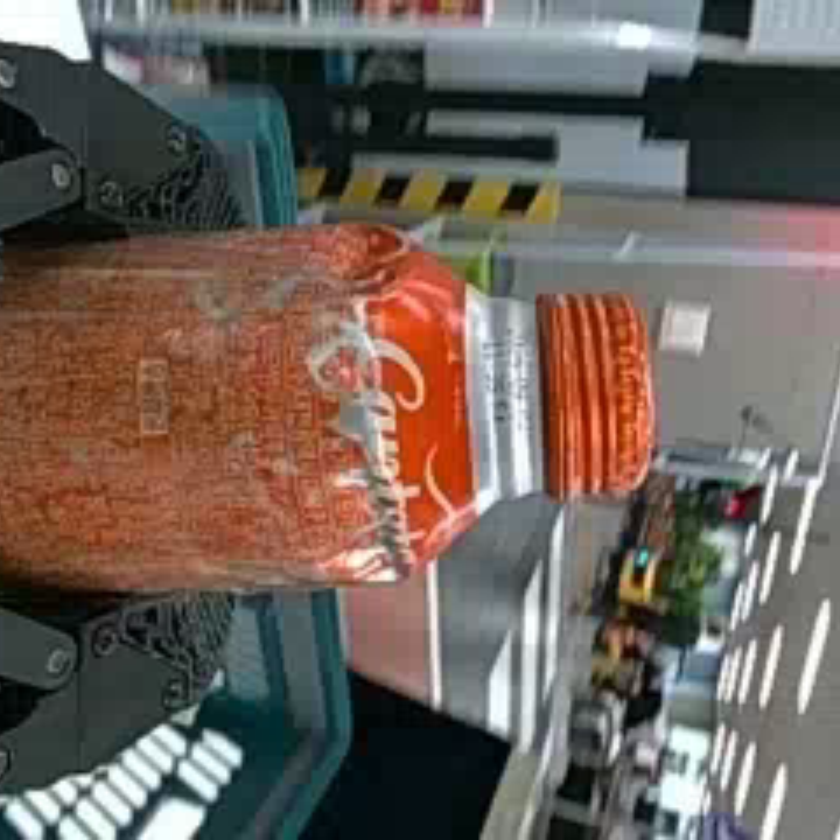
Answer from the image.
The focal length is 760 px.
Along its longest axis, the ribbed red-orange cap at (589, 323) measures 3.6cm.
To grasp the ribbed red-orange cap at (589, 323), the gripper must open about 1.9cm.
